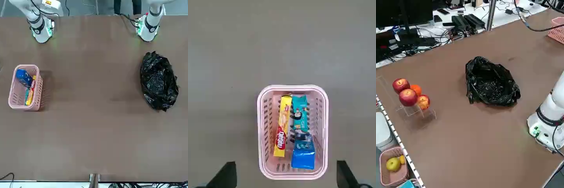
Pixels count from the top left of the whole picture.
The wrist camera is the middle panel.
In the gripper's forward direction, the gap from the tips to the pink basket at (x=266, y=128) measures 367 mm.
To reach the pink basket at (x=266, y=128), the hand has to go left.
